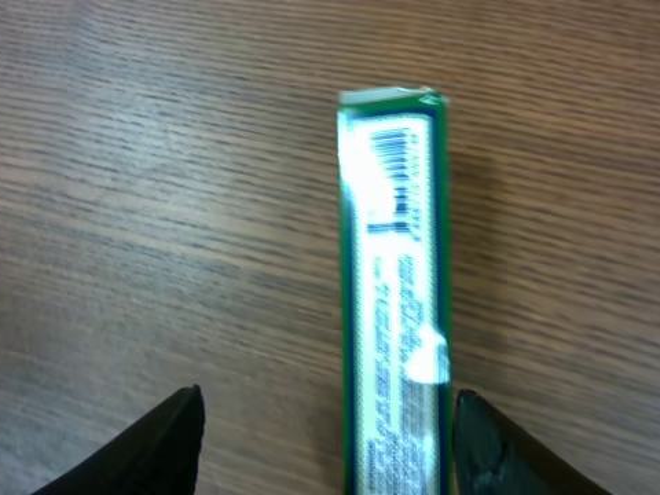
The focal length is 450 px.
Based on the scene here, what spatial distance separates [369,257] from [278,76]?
7.6cm

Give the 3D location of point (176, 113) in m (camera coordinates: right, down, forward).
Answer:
(-0.050, -0.044, 0.145)

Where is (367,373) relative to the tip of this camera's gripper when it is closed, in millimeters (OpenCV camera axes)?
(9, -8, 0)

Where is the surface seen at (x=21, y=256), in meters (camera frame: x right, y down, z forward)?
(-0.105, 0.003, 0.150)

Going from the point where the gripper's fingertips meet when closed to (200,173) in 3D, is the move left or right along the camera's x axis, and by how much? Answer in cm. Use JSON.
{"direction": "left", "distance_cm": 4.1}

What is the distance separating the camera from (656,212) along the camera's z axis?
121mm

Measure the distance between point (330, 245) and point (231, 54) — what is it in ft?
0.232

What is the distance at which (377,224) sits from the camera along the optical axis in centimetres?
9.7

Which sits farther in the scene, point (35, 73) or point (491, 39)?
point (35, 73)

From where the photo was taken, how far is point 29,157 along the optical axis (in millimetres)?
152

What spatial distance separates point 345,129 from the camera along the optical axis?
0.099 meters

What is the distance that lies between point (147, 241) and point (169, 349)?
35mm

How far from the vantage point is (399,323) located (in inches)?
3.72

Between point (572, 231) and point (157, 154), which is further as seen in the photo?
point (157, 154)

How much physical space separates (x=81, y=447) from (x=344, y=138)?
12.8cm

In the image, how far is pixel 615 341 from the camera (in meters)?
0.120

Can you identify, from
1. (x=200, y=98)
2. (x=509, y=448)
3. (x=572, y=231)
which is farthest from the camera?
(x=200, y=98)

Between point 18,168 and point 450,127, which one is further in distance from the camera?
point 18,168

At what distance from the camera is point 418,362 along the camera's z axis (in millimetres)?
94

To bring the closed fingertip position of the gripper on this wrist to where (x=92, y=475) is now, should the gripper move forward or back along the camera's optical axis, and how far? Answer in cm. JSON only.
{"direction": "back", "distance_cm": 3.6}

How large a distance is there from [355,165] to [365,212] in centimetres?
1.1

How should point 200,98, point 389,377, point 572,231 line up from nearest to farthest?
point 389,377
point 572,231
point 200,98

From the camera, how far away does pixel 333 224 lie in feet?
0.442

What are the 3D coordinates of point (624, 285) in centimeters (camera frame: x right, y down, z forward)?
(8.0, 1.0, 12.1)

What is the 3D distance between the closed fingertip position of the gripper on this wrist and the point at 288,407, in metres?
0.041

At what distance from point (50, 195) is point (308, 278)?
9.4 centimetres

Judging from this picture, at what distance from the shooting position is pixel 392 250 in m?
0.096
